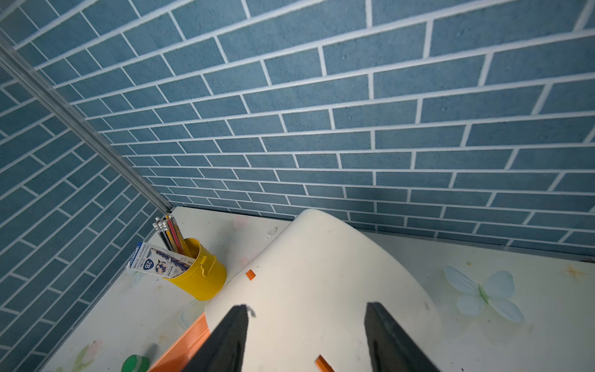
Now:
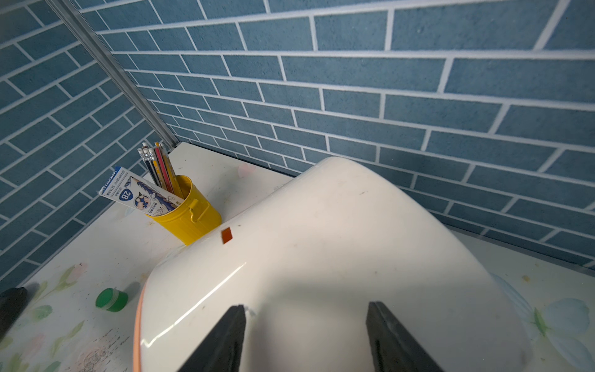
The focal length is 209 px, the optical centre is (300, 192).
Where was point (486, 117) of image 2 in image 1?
[405, 160]
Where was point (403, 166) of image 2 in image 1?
[365, 198]
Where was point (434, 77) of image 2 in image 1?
[367, 141]
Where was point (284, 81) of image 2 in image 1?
[265, 152]
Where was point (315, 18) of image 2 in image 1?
[283, 114]
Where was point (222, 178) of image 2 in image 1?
[220, 232]
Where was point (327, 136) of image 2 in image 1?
[304, 184]
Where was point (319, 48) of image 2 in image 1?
[288, 131]
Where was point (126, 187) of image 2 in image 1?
[148, 257]
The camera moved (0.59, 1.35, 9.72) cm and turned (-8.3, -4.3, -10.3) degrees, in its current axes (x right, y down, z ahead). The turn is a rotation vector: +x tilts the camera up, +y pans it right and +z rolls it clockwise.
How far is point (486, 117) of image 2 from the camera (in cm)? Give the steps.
Match in image 1: (405, 160)
Lens distortion: small
Without the rotation = (405, 160) rotated by (8.3, 4.3, 10.3) degrees = (436, 149)
Disparity in x = 436 - 486 = -50 px
Pixels from centre = 436 - 300 = 136 px
Depth = (focal length × move right - pixels from centre × move ahead) / disparity = (209 × 0.59 - 136 × 9.72) / (-50) = (123.31 - 1321.92) / (-50) = -1198.61 / (-50) = 24.0 cm
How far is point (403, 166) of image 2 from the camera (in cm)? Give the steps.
Match in image 1: (365, 198)
Lens distortion: small
Without the rotation = (365, 198) rotated by (8.3, 4.3, 10.3) degrees = (383, 181)
Disparity in x = 383 - 403 = -20 px
Pixels from centre = 383 - 300 = 83 px
Depth = (focal length × move right - pixels from centre × move ahead) / disparity = (209 × 0.59 - 83 × 9.72) / (-20) = (123.31 - 806.76) / (-20) = -683.45 / (-20) = 34.2 cm
